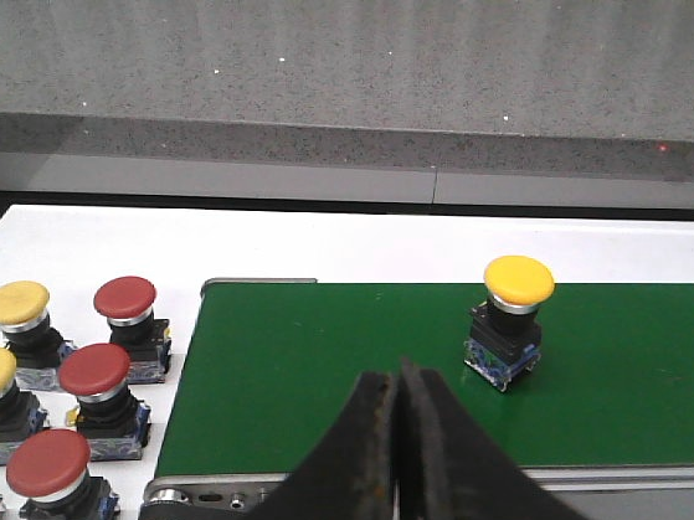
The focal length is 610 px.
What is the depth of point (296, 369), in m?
0.370
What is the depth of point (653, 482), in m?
0.338
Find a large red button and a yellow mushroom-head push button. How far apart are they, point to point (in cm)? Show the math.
Large red button: at (97, 366), depth ≈ 35.5 cm
Yellow mushroom-head push button: at (502, 346), depth ≈ 34.5 cm
Gap across the image ≈ 23.3 cm
Depth gap = 35.5 - 34.5 = 1.0 cm
Distance = sqrt(gap across the image^2 + depth gap^2) = sqrt(23.3^2 + 1.0^2) = 23.3 cm
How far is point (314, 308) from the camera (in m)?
0.411
